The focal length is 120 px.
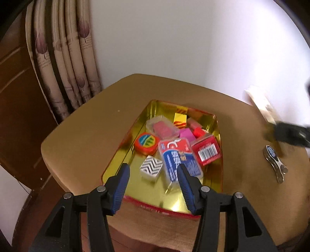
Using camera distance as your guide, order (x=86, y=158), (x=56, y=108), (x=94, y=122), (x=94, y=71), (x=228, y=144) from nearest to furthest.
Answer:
(x=86, y=158), (x=228, y=144), (x=94, y=122), (x=56, y=108), (x=94, y=71)

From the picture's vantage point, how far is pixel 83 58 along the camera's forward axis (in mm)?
563

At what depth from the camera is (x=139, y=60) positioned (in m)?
0.547

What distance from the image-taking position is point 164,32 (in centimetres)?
39.2

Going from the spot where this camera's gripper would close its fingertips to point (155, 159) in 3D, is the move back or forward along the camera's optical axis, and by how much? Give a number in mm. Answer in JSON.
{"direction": "forward", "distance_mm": 61}

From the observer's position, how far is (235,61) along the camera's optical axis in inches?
13.67

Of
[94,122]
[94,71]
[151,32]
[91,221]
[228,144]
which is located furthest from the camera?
[94,71]

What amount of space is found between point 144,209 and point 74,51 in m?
0.818

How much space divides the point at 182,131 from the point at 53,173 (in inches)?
12.74

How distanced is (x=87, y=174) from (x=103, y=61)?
28.25 inches

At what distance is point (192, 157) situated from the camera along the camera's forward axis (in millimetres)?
192

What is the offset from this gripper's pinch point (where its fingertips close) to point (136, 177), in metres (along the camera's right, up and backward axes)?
(-0.029, -0.048, -0.075)

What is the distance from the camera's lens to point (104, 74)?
70.8 centimetres

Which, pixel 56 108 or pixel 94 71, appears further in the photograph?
pixel 94 71

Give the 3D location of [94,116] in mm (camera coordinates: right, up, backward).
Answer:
(-175, 48, -327)

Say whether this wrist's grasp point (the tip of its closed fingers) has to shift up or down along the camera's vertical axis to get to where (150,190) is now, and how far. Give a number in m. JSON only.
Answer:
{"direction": "down", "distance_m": 0.066}

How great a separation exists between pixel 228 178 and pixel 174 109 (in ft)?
0.679

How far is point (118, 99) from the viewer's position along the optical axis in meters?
0.391

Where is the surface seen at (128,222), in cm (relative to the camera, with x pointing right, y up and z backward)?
(-3.8, -14.4, -14.7)

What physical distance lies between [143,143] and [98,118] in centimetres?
17.5

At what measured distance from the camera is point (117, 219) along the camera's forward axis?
15.0cm

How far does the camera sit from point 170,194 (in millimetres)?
185

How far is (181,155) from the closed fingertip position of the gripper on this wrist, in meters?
0.081

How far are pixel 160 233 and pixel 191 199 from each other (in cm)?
13.9

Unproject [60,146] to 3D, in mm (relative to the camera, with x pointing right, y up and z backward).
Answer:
(-243, -38, -245)

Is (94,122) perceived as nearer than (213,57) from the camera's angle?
Yes

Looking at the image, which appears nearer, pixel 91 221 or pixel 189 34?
pixel 91 221
